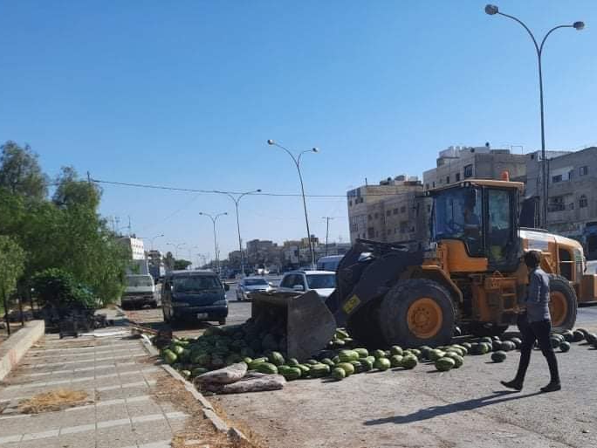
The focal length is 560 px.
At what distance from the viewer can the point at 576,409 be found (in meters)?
5.79

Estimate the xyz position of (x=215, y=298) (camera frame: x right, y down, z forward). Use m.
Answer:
(-2.67, 2.38, 17.87)

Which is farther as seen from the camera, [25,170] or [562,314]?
[25,170]

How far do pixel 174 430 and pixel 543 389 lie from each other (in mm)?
4262

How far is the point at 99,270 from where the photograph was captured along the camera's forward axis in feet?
76.5

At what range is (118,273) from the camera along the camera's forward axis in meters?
24.8

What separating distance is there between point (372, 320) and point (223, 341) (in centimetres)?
277

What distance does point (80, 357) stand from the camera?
1131cm

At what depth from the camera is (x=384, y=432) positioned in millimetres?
5292

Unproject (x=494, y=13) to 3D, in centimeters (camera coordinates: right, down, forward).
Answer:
(736, -789, 2082)

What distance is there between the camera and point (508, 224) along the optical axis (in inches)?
431

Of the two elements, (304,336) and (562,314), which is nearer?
(304,336)

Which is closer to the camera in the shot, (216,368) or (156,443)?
(156,443)

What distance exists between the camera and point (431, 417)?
18.8ft

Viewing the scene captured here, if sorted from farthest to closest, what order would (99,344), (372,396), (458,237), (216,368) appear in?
(99,344) > (458,237) > (216,368) > (372,396)

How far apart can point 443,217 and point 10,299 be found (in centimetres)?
1760

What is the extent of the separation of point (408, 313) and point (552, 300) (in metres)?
3.60

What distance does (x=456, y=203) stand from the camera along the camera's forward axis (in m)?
10.7

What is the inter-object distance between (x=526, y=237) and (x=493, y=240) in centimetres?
107

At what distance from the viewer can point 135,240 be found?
232 feet

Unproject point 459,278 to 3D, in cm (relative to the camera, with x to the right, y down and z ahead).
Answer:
(313, 105, 1079)

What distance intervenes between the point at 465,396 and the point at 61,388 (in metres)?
5.54

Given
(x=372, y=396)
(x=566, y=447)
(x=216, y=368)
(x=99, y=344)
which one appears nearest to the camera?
(x=566, y=447)
